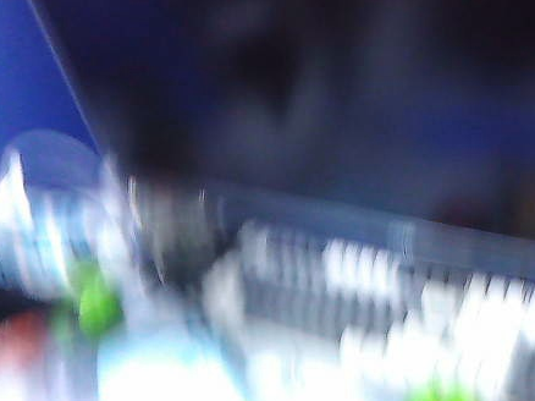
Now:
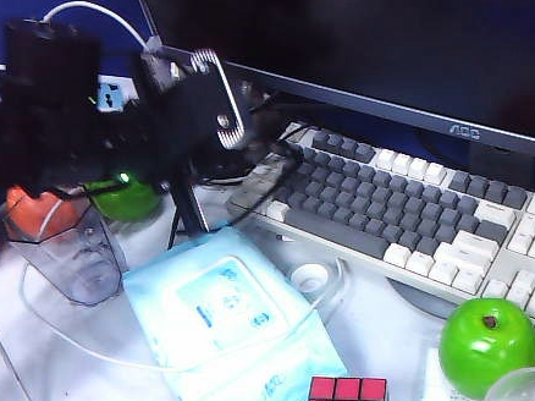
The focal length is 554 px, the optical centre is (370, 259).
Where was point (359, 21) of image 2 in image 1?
[303, 145]
